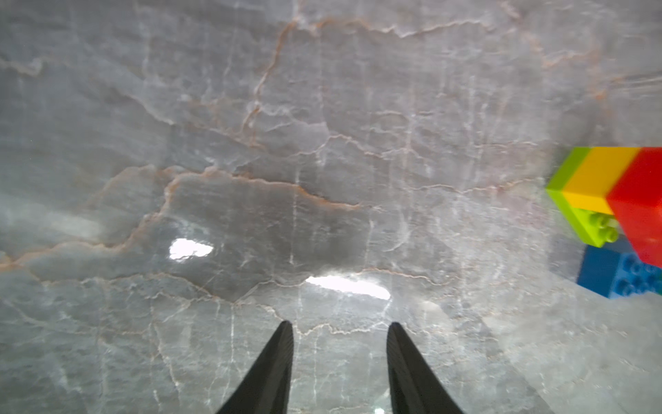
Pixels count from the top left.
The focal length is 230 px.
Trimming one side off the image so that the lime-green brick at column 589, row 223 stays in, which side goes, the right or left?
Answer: left
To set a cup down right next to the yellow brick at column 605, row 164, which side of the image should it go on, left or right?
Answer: right
